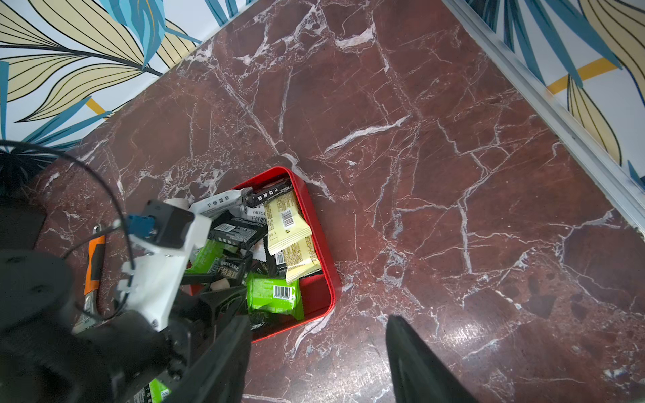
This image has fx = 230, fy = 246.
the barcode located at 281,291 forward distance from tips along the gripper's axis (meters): 0.15
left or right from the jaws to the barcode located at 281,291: left
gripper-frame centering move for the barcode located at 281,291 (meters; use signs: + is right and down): -0.05, 0.15
